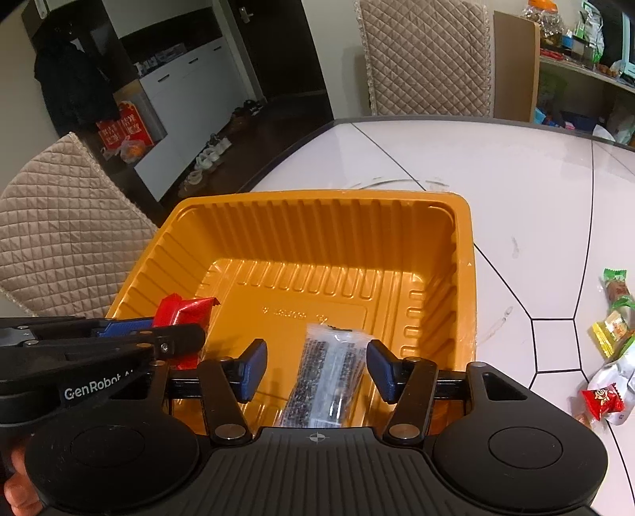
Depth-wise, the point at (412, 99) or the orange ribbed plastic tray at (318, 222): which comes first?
the orange ribbed plastic tray at (318, 222)
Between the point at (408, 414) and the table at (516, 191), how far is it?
about 12.6 in
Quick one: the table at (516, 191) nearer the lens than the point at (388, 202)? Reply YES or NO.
NO
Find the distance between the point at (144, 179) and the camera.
about 64.9 in
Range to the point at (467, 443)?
about 1.9 in
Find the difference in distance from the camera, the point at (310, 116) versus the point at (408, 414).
about 84.0 in
